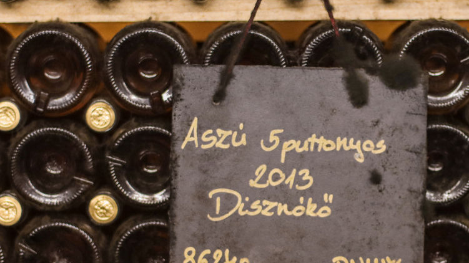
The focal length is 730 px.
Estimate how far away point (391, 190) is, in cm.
51.8
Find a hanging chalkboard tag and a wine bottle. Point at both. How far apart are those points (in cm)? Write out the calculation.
Hanging chalkboard tag: pixel (296, 176), depth: about 51.7 cm
Wine bottle: pixel (145, 65), depth: about 57.3 cm
Difference across the image: about 14.5 cm
Depth difference = 57.3 - 51.7 = 5.6 cm
Straight-line distance = sqrt(difference across the image^2 + depth difference^2) = sqrt(14.5^2 + 5.6^2) = 15.5 cm
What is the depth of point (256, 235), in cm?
52.0
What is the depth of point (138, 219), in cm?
56.9
